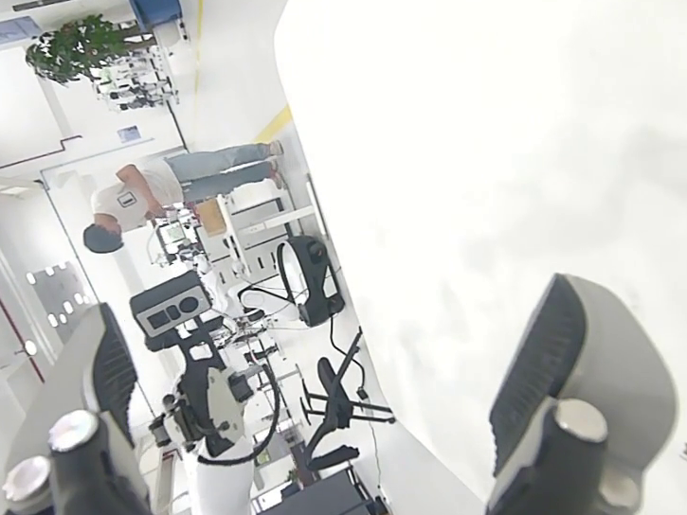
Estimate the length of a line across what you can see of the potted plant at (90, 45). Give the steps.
True size ≈ 122.4 cm
Edges: (35, 71), (132, 26)
Size in the image = √((132 − 35)² + (71 − 26)²) = 107 px
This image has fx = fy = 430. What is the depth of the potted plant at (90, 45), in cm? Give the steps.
Depth = focal length × true size ÷ size in the image = 430 × 122.4 ÷ 107 = 491.9 cm
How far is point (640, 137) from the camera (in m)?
0.18
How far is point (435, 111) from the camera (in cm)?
30.0
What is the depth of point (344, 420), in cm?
278.7
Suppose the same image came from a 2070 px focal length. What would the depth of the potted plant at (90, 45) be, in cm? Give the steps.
Depth = focal length × true size ÷ size in the image = 2070 × 122.4 ÷ 107 = 2367.9 cm
